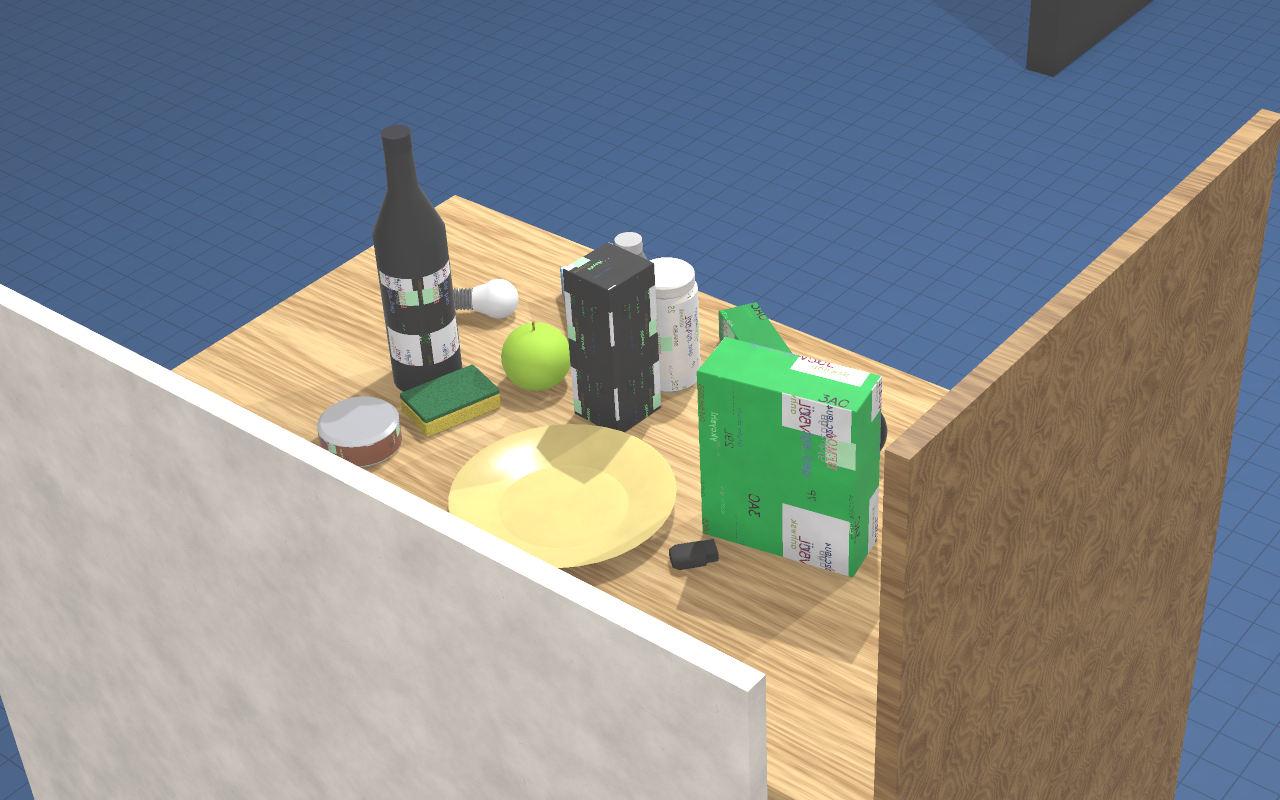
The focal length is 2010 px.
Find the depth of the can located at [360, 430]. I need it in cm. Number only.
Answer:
206
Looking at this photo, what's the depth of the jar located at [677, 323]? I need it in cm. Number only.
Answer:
209
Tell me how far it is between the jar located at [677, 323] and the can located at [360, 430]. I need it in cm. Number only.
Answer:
35
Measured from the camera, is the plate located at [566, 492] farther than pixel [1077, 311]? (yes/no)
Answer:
Yes.
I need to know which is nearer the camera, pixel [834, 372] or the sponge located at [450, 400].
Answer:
pixel [834, 372]
